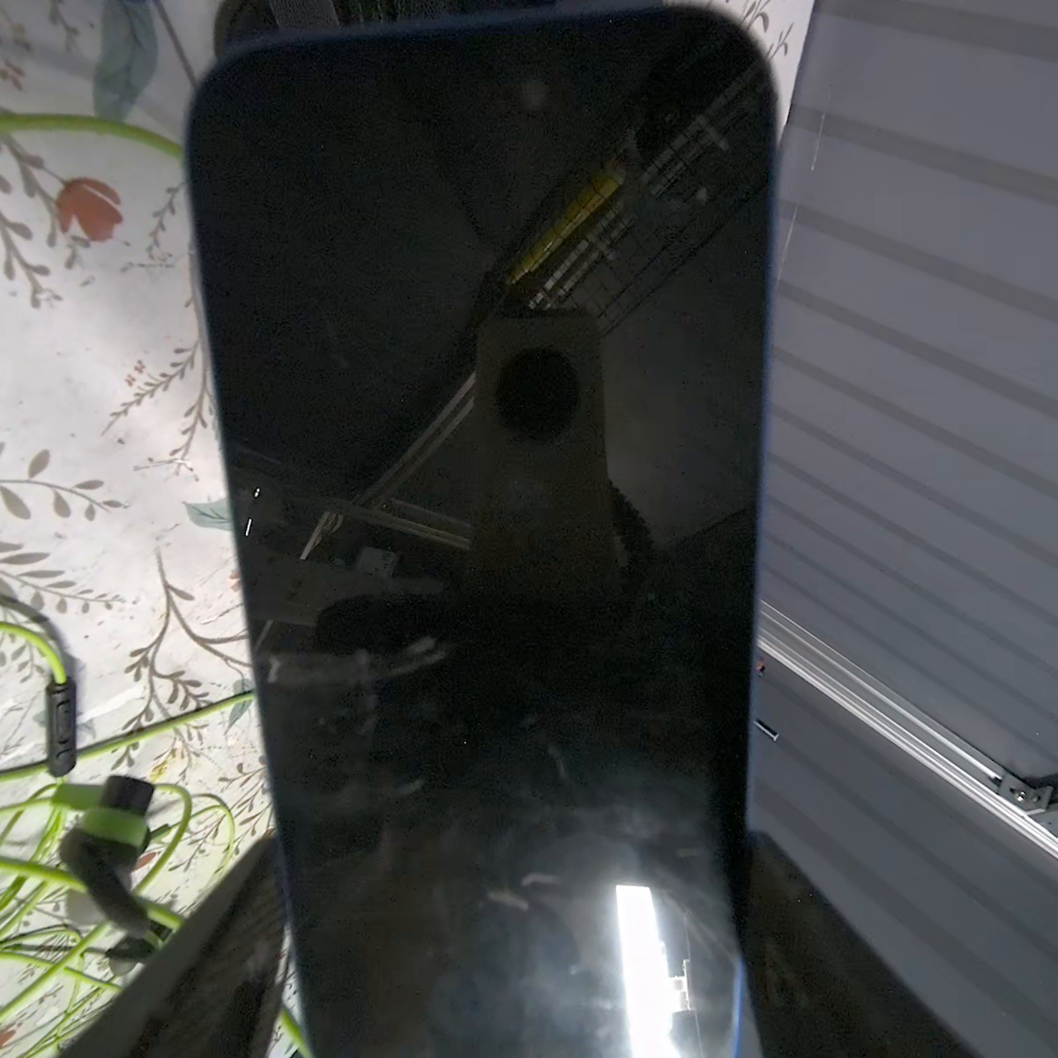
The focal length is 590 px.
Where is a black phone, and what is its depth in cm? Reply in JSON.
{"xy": [480, 196], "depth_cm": 6.9}
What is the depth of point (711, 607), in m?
0.077
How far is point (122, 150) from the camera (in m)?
0.120
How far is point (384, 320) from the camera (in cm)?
7.2
